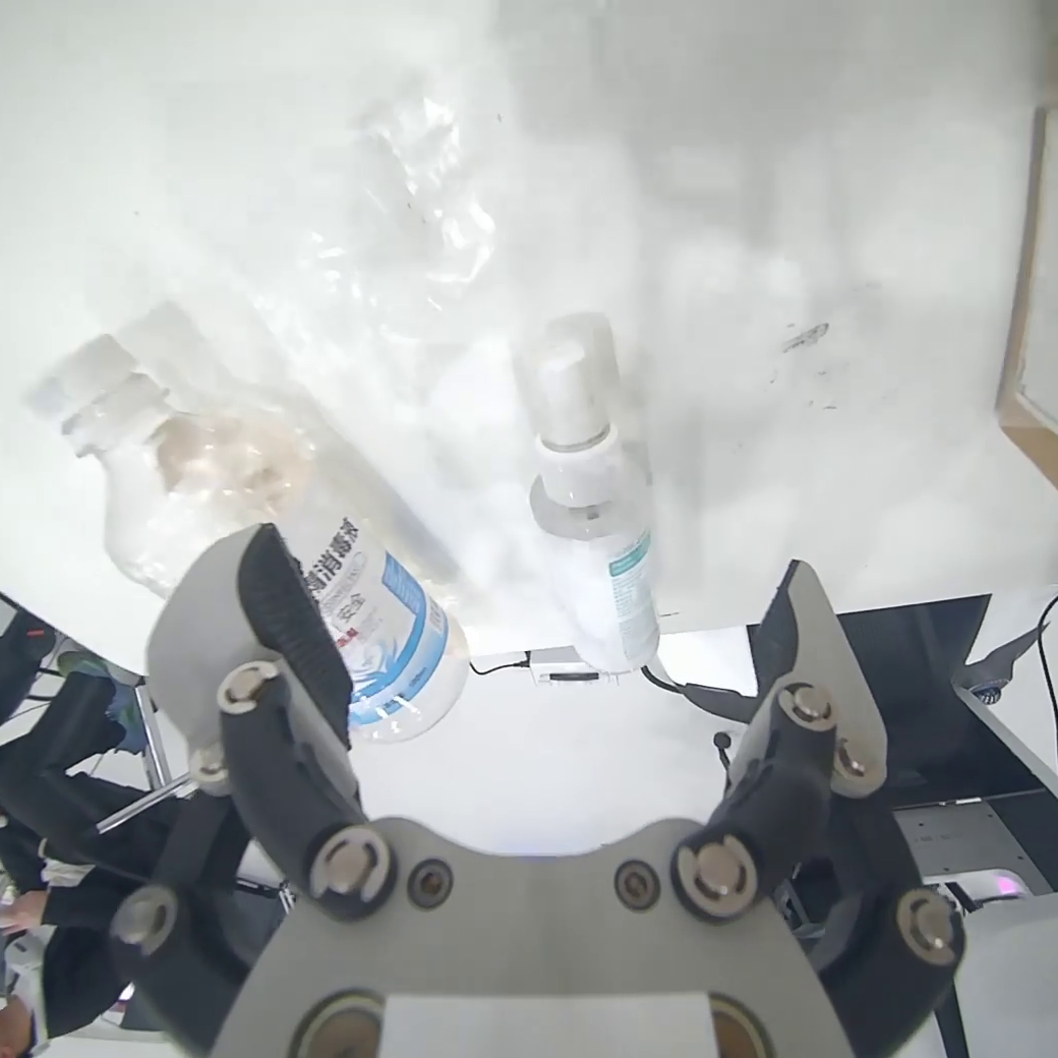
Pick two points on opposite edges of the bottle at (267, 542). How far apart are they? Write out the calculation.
Real size: about 17.7 cm
Edge pixels: (39, 384), (465, 680)
Apparent size = sqrt((465 - 39)^2 + (680 - 384)^2) = 519 px
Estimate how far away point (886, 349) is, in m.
0.14
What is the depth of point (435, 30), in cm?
9.5
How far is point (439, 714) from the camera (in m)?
0.21
